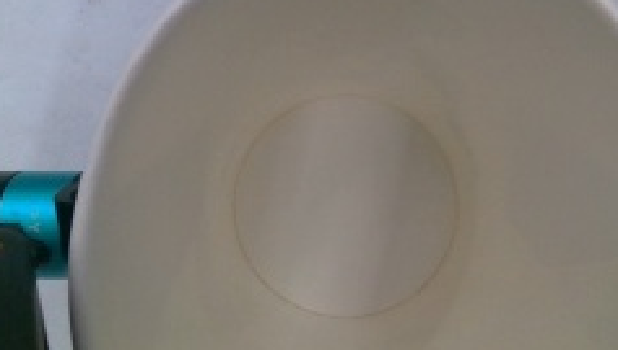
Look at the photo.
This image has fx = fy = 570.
Need the farther of pixel (260, 247) and pixel (102, 162) from the camera. Answer in a sentence.
Of pixel (260, 247) and pixel (102, 162), the more distant from the viewpoint is pixel (260, 247).
For this image, determine the depth of pixel (260, 169). Answer in a sentence.
Judging by eye, pixel (260, 169) is 0.122 m from the camera.
how about pixel (61, 102), is it farther than 0.07 m from the camera
Yes
